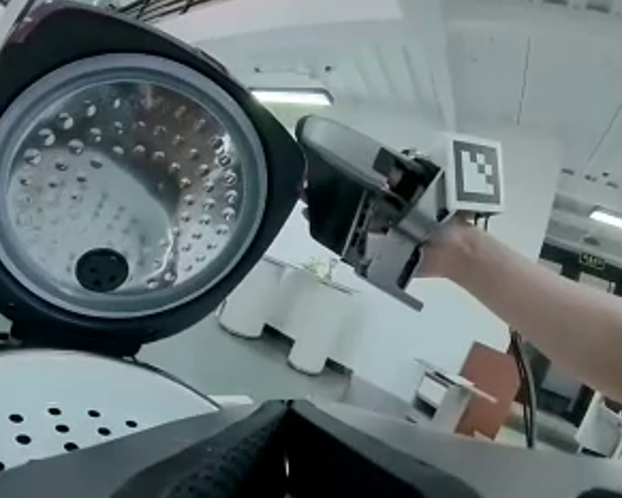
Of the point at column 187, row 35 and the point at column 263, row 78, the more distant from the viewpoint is the point at column 263, row 78.
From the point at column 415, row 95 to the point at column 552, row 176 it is 138 cm.
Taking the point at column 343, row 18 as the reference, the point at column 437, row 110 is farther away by 90 cm.
